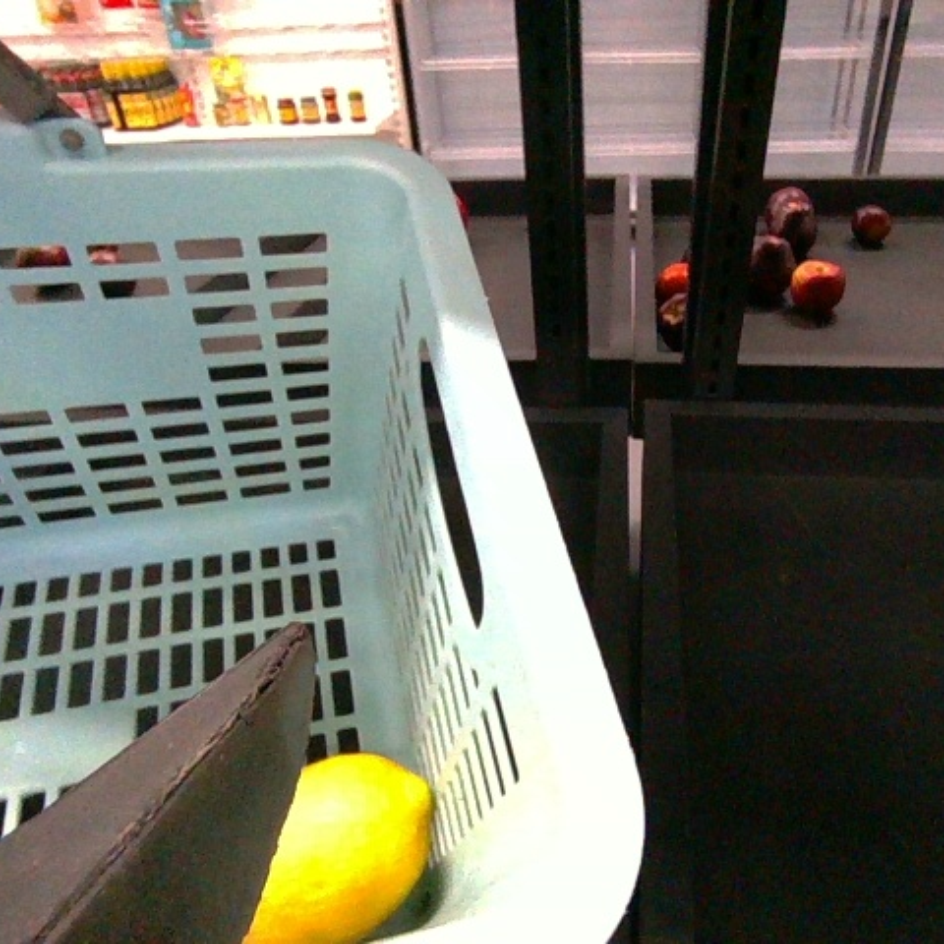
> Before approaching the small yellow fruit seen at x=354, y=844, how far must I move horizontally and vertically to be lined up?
left by 7.9 cm, down by 16.0 cm
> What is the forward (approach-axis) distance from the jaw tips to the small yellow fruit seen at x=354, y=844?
about 8.4 cm
